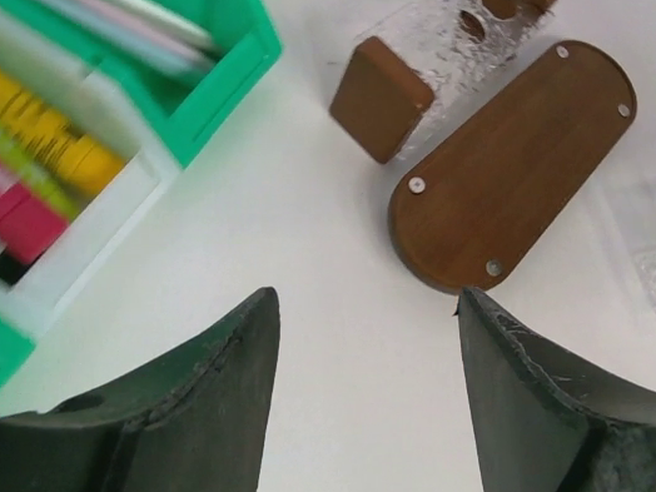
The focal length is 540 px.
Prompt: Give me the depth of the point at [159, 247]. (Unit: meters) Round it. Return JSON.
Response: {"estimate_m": 0.34}

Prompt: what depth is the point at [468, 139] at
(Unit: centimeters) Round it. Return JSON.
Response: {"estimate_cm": 40}

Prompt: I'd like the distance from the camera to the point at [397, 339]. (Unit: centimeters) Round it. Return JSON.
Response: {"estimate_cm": 36}

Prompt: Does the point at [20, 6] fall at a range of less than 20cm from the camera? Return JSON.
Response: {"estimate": false}

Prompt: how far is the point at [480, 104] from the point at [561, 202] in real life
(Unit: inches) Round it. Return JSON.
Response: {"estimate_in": 4}

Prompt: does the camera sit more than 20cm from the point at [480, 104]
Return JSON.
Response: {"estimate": true}

